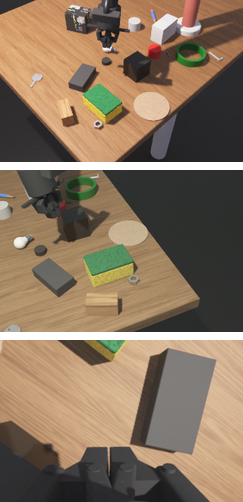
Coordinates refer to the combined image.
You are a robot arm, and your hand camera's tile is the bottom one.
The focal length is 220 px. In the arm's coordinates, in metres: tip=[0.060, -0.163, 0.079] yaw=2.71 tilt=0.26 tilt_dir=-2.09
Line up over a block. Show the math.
Block: at (177, 401)
Going straight down, the gripper lands at: (102, 432)
Error right in the picture ≈ 0.064 m
Error up in the picture ≈ 0.031 m
Picture right, in the arm's axes = (cos(yaw), sin(yaw)) = (cos(2.71), sin(2.71)) = (-0.908, 0.418)
Picture up, in the arm's axes = (-sin(yaw), cos(yaw)) = (-0.418, -0.908)
Move = error right * picture right + error up * picture up = 0.064 * (-0.908, 0.418) + 0.031 * (-0.418, -0.908) = (-0.071, -0.001) m
Target = tip + move = (0.060, -0.163) + (-0.071, -0.001) = (-0.011, -0.164) m
Distance to move = sqrt((-0.071)^2 + (-0.001)^2) = 0.071 m
Already lined up (within 0.02 m)? 0.071 >= 0.02, so no
